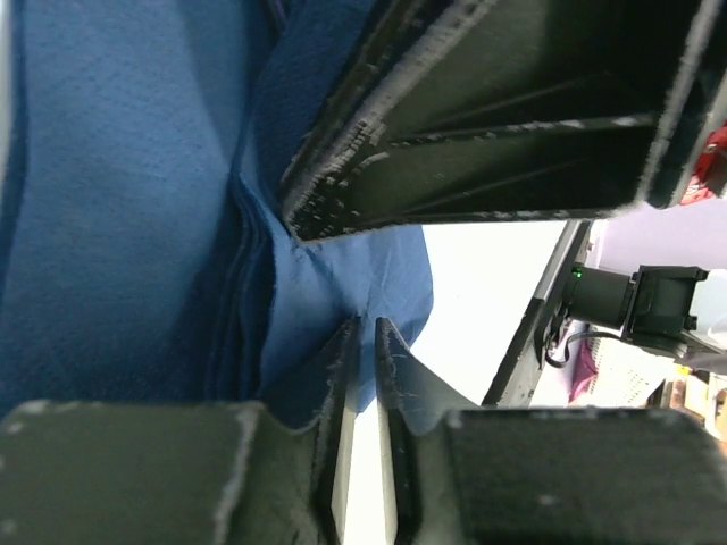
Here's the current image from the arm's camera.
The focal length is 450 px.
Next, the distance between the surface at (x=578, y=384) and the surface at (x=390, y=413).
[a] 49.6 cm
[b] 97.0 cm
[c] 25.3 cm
b
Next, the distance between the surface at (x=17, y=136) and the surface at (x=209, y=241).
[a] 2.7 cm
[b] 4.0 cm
b
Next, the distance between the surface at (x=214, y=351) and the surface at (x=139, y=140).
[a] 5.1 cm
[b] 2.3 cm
a
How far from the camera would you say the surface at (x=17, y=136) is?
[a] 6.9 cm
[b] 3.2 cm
a
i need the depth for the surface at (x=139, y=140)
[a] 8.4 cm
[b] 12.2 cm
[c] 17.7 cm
a
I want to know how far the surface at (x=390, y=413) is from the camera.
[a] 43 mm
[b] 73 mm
b
